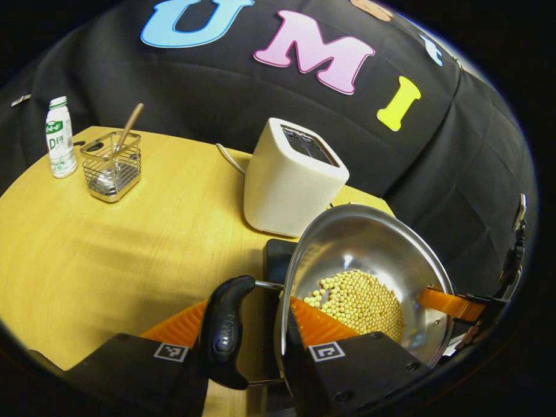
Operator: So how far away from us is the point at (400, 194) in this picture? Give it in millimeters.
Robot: 895
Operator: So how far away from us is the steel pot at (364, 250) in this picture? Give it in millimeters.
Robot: 233
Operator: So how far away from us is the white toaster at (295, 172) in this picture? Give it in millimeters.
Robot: 252
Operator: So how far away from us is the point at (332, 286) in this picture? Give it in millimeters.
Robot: 196
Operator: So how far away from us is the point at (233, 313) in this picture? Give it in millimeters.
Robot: 90
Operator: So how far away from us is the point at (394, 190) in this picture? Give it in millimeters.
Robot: 923
